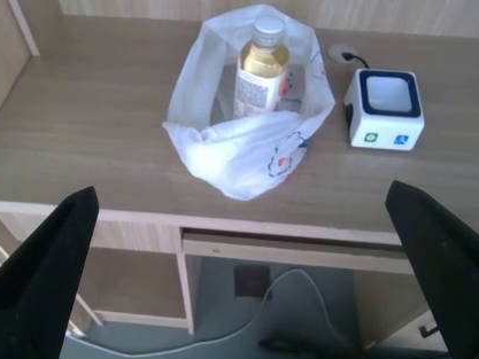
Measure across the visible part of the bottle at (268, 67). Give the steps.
True span: about 6.4 cm
Edges: (237, 66), (287, 69)
Span in the image = sqrt((287 - 237)^2 + (69 - 66)^2) = 50 px
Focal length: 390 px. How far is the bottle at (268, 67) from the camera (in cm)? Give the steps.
Distance from the camera = focal length * true span / span in the image = 390 * 6.4 / 50 = 49.9 cm
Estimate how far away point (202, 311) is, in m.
1.18
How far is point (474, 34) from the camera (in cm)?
75.6
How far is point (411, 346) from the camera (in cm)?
100.3
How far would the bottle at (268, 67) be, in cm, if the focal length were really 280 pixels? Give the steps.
Distance from the camera = focal length * true span / span in the image = 280 * 6.4 / 50 = 35.8 cm
